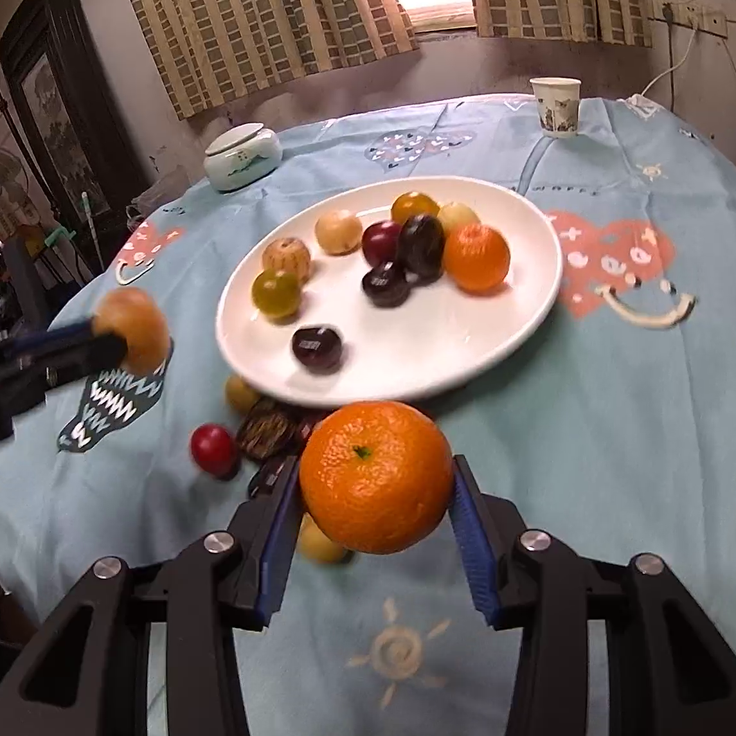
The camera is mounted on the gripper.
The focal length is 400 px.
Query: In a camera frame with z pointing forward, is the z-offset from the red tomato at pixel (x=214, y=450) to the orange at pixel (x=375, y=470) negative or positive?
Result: Negative.
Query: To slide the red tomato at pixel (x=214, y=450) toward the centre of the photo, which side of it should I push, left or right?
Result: Left.
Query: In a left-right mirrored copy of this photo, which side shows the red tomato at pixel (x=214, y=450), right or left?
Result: Right.
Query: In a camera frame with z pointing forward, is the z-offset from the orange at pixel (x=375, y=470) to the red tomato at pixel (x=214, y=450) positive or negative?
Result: Positive.
